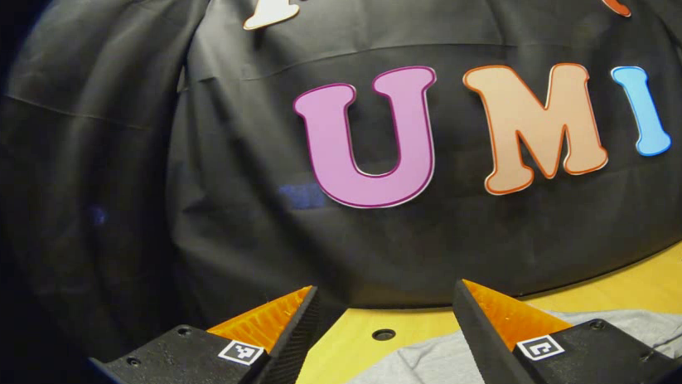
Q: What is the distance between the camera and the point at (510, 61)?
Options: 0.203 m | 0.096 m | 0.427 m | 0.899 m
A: 0.427 m
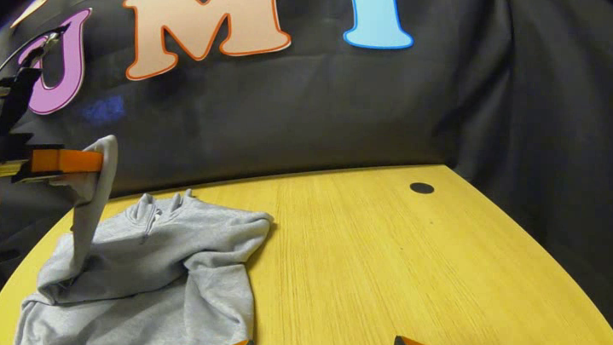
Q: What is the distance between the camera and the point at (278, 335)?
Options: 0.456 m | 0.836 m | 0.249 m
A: 0.249 m
